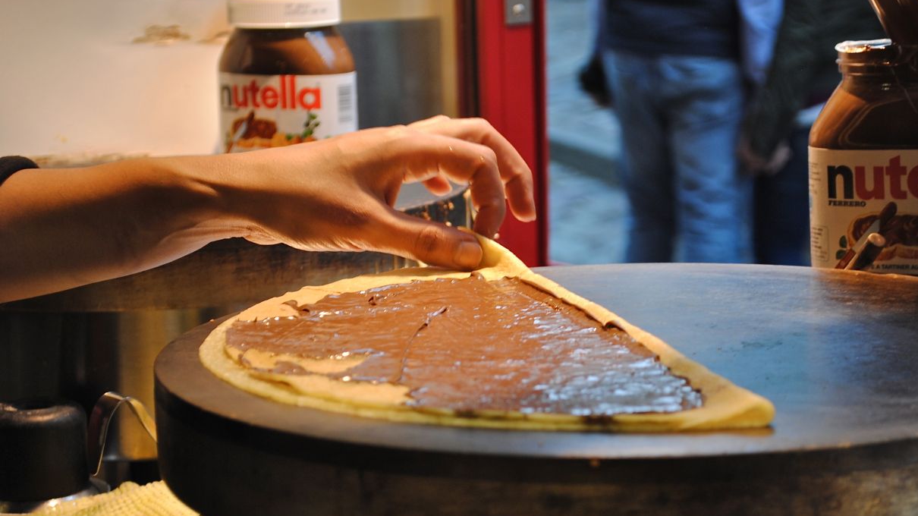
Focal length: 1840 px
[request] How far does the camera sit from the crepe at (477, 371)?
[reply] Somewhere near 80.9cm.
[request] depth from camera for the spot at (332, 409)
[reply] Around 77.4cm.
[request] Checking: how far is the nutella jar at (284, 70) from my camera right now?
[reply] It's 125.2cm away.
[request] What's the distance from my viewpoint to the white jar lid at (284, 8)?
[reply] Close to 124.3cm.
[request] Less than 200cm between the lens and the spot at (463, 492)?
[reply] yes
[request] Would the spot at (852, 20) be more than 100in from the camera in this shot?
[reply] no
